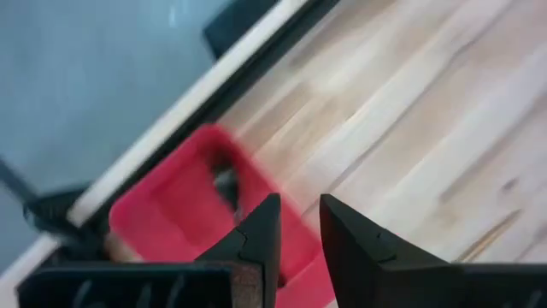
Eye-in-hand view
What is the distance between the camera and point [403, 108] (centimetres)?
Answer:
Roughly 29.7 centimetres.
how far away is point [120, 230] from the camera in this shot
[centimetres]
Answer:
Roughly 23.2 centimetres.
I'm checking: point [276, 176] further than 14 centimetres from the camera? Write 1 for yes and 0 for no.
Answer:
1
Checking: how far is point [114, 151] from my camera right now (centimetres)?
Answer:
Roughly 110.7 centimetres.
